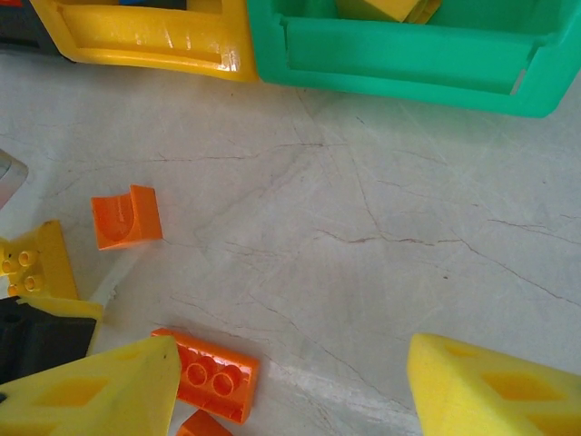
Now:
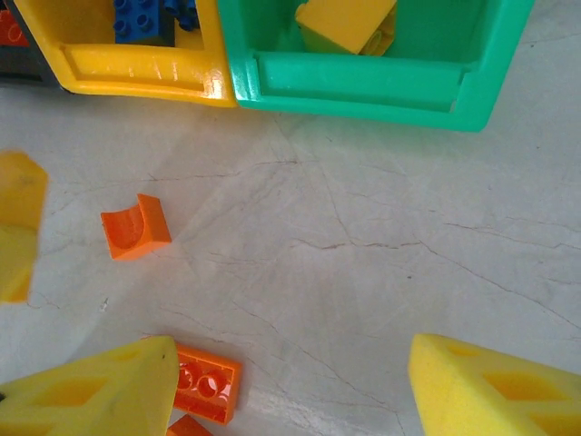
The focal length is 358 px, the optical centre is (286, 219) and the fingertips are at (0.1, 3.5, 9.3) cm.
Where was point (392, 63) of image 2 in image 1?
[446, 33]
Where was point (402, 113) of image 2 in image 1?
[453, 93]
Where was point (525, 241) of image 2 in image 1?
out of view
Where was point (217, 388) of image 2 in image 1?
[233, 385]
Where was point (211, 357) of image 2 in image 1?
[226, 353]
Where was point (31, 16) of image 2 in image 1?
out of view
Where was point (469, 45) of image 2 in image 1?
[533, 12]
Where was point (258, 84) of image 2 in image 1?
[284, 56]
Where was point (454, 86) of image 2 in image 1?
[521, 63]
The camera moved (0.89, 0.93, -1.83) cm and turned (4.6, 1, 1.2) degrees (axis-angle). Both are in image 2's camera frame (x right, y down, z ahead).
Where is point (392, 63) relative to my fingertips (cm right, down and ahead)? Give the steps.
Match in image 1: (446, 33)
Lens distortion: small
Corrected for the turn = (446, 33) rotated by (-4.6, -1, -1.2) degrees = (429, 66)
Shift in x = 429 - 392 = 37 px
Pixels from centre = 429 - 286 = 143 px
Depth = (focal length · move right - pixels from centre · move ahead) / shift = (358 · 0.89 - 143 · (-1.83)) / 37 = (318.62 - (-261.69)) / 37 = 580.31 / 37 = 15.7 cm
Right of the camera = (x - centre x) · depth / focal length = (392 - 286) · 15.7 / 358 = 4.6 cm
Down from the camera = (y - centre y) · depth / focal length = (63 - 219) · 15.7 / 358 = -6.8 cm
Offset = (right, down, depth) - fingertips = (4.6, -6.8, 15.7) - (0.1, 3.5, 9.3) = (4.5, -10.3, 6.4) cm
Would closing now pinch that exact spot? no
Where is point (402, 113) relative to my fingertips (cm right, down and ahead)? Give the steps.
Match in image 1: (453, 93)
Lens distortion: small
Corrected for the turn = (453, 93) rotated by (-4.6, -1, -1.2) degrees = (439, 122)
Shift in x = 439 - 402 = 37 px
Pixels from centre = 439 - 286 = 153 px
Depth = (focal length · move right - pixels from centre · move ahead) / shift = (358 · 0.89 - 153 · (-1.83)) / 37 = (318.62 - (-279.99)) / 37 = 598.61 / 37 = 16.2 cm
Right of the camera = (x - centre x) · depth / focal length = (402 - 286) · 16.2 / 358 = 5.2 cm
Down from the camera = (y - centre y) · depth / focal length = (113 - 219) · 16.2 / 358 = -4.8 cm
Offset = (right, down, depth) - fingertips = (5.2, -4.8, 16.2) - (0.1, 3.5, 9.3) = (5.1, -8.3, 6.9) cm
Would closing now pinch that exact spot? no
